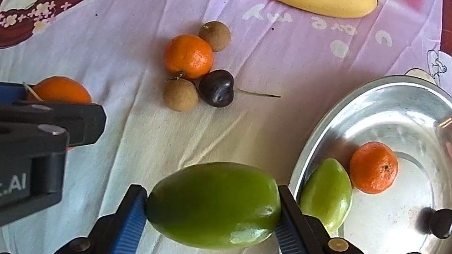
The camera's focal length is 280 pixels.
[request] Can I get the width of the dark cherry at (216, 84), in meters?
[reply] 0.025 m, roughly.
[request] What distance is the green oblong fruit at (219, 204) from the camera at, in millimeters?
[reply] I'd estimate 96 mm.
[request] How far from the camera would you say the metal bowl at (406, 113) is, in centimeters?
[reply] Somewhere near 20.8 cm.
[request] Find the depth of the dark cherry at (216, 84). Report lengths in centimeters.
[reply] Close to 20.1 cm.
